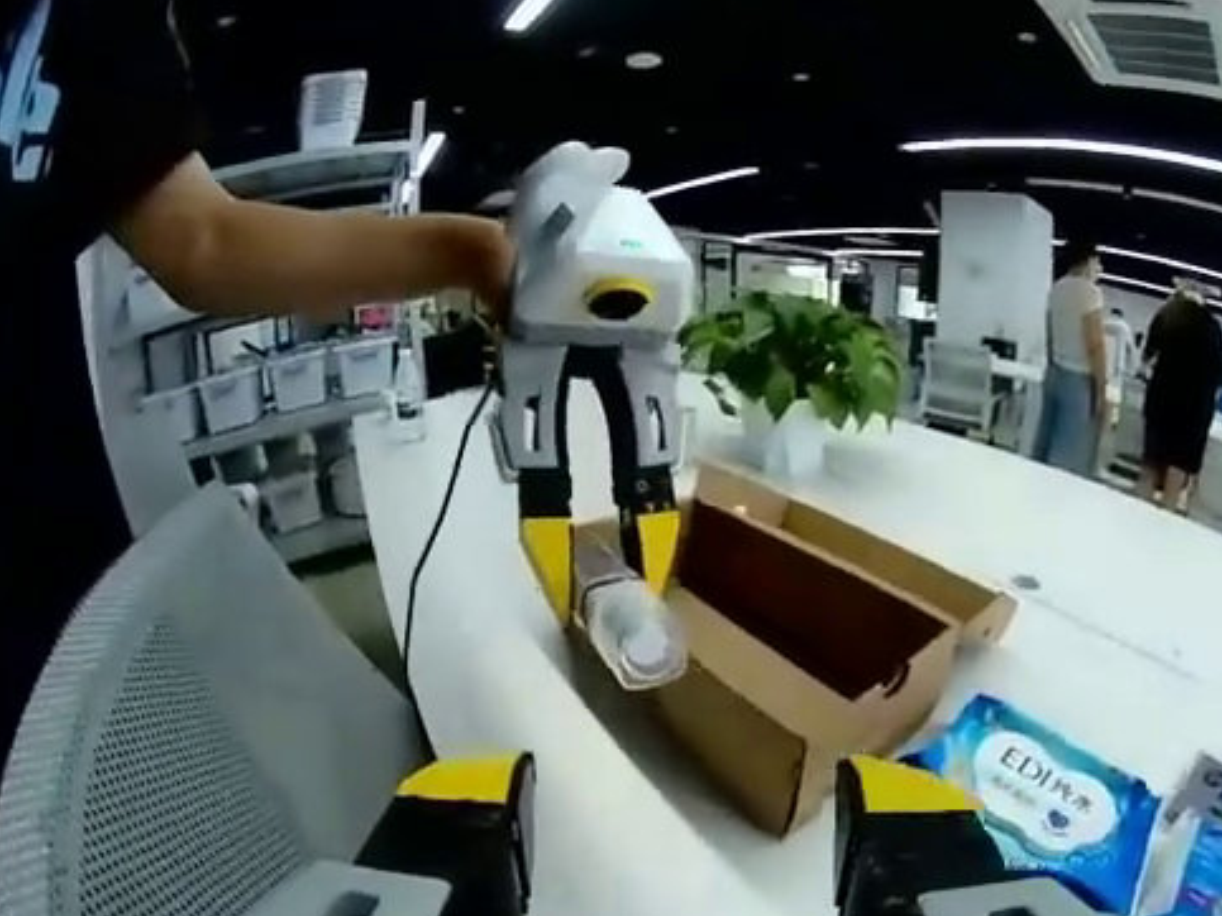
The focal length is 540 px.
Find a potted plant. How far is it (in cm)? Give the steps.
Pixel: (808, 365)
Endpoints: (749, 293), (839, 428)
Span in the image = sqrt((839 - 749)^2 + (428 - 293)^2) = 162 px
Real span: about 24.8 cm
Distance from the camera = focal length * real span / span in the image = 540 * 24.8 / 162 = 82.7 cm
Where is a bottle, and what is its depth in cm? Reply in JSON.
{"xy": [636, 631], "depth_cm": 18.3}
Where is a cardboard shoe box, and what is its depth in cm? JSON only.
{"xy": [820, 628], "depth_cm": 41.3}
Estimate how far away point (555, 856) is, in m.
0.255
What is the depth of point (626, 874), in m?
0.247
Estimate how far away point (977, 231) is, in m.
4.423
